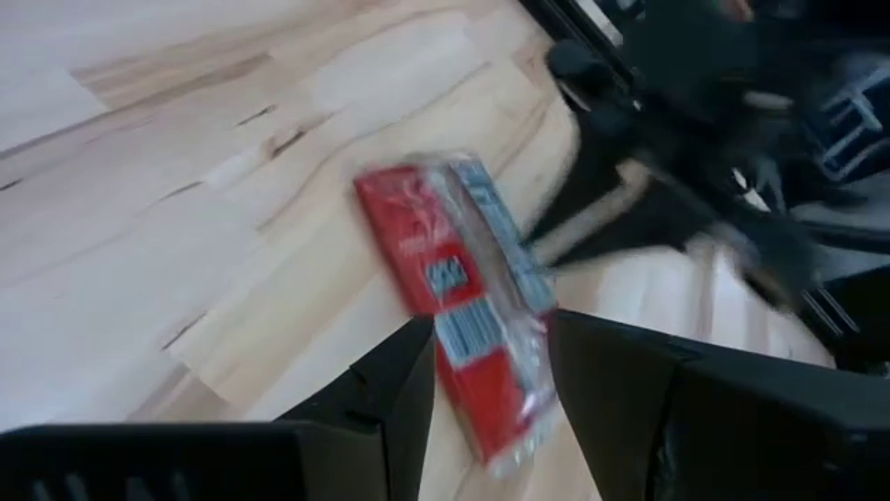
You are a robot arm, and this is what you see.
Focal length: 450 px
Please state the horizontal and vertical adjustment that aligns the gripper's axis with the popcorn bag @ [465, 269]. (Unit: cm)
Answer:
Left by 0.1 cm / down by 4.1 cm.
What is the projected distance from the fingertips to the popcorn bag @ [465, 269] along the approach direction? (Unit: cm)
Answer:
14.5 cm.
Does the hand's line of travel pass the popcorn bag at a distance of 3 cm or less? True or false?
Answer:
False.
